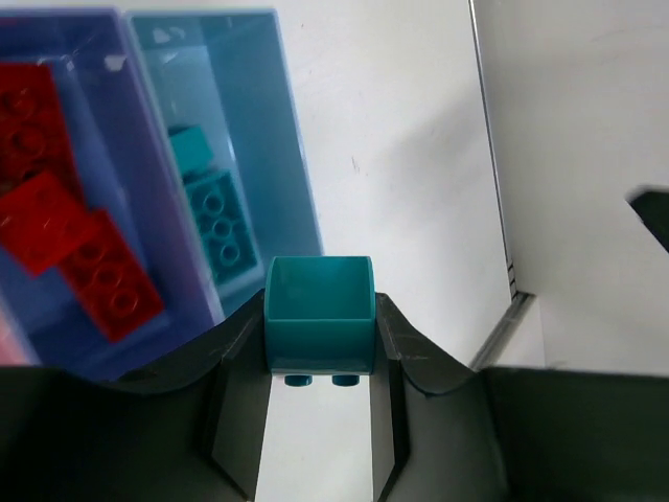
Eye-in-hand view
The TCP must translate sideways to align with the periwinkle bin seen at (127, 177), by 0.102 m left.
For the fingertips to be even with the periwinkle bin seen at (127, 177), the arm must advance 0.082 m.
